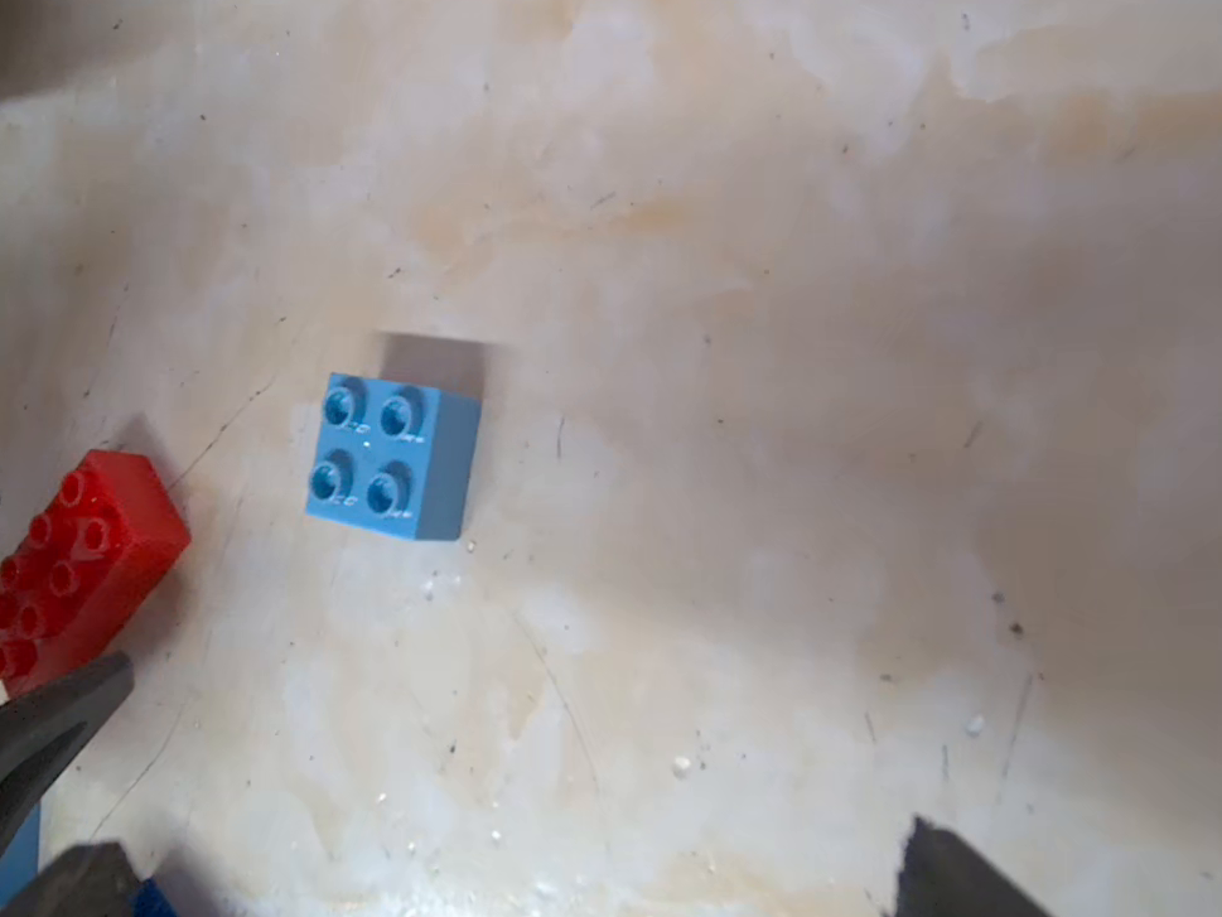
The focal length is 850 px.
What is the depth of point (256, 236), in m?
0.248
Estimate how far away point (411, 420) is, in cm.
18.9
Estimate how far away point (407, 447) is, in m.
0.192
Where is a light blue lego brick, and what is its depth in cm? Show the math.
Pixel: (395, 445)
Opposite edges: (316, 445), (469, 472)
Span in pixels = sqrt((469 - 316)^2 + (472 - 445)^2) = 155 px
Physical span: about 3.7 cm
Distance from the camera = focal length * physical span / span in pixels = 850 * 3.7 / 155 = 20.3 cm
